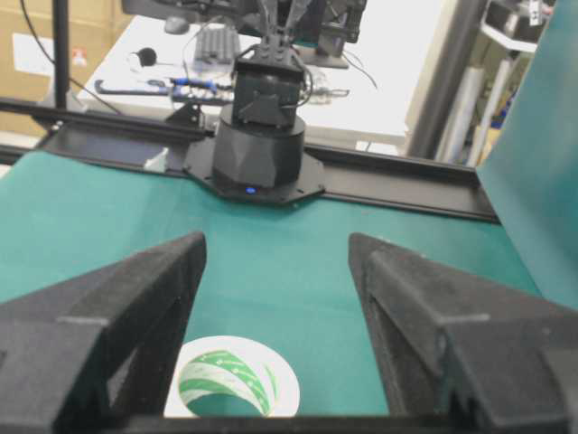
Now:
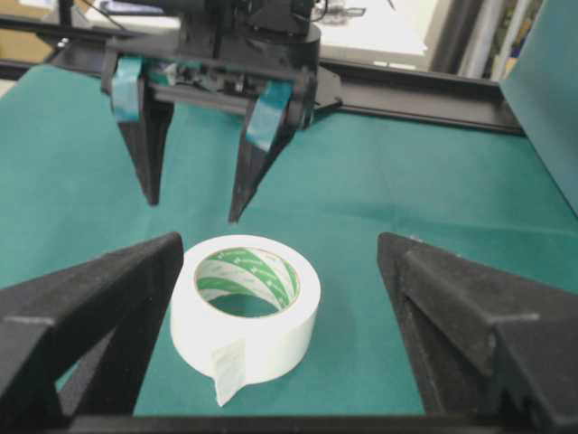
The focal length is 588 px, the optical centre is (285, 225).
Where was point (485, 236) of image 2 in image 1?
hidden
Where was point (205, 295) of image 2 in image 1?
[187, 395]
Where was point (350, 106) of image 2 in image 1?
[333, 193]
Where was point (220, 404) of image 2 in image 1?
out of view
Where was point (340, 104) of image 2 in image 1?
[323, 191]
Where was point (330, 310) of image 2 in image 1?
[309, 410]
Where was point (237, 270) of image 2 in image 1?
[219, 371]
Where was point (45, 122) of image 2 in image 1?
[37, 211]
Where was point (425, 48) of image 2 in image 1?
[406, 129]
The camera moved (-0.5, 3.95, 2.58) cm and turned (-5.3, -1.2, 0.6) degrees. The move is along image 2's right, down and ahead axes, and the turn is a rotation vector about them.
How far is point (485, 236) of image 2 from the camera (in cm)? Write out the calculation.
Match in image 1: hidden, so can't triangulate
Estimated depth ≈ 60.6 cm
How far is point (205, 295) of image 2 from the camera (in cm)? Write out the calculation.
Match in image 1: (187, 395)
Lens distortion: small
With the camera's turn undone = (187, 395) rotated by (5.3, 1.2, -0.6) degrees = (203, 338)
Parallax in y = 338 - 295 = 43 px
Pixels from centre = 338 - 225 = 113 px
Depth = (focal length × move down - pixels from centre × move ahead) / parallax = (588 × 3.95 - 113 × 2.58) / 43 = (2322.6 - 291.54) / 43 = 2031.06 / 43 = 47.2 cm
